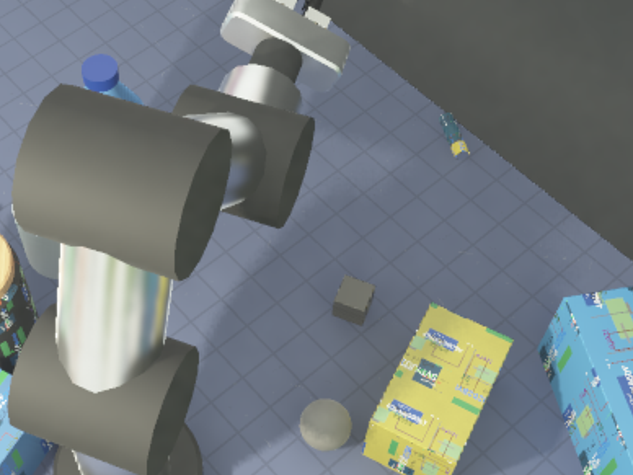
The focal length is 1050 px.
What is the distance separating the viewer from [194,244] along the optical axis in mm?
613

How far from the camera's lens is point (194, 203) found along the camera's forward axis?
0.584m

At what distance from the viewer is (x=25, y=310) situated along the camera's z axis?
2.782ft

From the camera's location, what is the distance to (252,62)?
0.888 meters

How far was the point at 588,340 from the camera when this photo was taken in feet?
2.818

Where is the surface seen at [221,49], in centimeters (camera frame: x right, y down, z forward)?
(-10.3, -20.3, 112.8)

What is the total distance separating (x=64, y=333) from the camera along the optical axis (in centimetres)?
65.0

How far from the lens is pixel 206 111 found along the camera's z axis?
0.809 meters

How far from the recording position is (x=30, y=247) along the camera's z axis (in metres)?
0.929

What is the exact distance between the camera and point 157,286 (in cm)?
62.9

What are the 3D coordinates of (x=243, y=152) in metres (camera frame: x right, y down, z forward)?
(-0.051, -0.060, 0.739)
